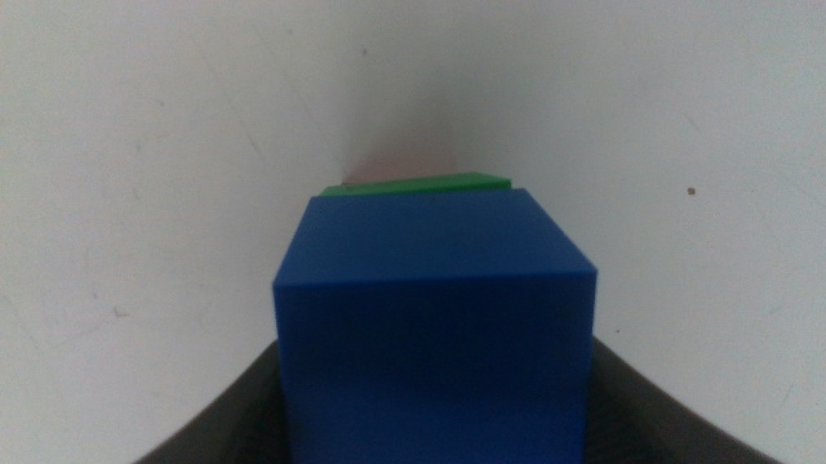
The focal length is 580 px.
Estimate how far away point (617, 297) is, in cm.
25.4
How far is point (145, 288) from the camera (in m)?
0.238
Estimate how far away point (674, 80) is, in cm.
24.2
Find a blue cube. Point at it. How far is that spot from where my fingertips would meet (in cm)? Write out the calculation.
Where the fingertips would meet: at (432, 384), depth ≈ 11.9 cm
Blue cube: at (433, 322), depth ≈ 10.3 cm
Ahead = object depth − fingertip depth = 10.3 − 11.9 = -1.6 cm
Right of the fingertips ≈ 0.0 cm
Down from the fingertips ≈ -1.5 cm
Distance = √(ahead² + right² + down²) = √((-1.6)² + 0.0² + (-1.5)²) = 2.2 cm
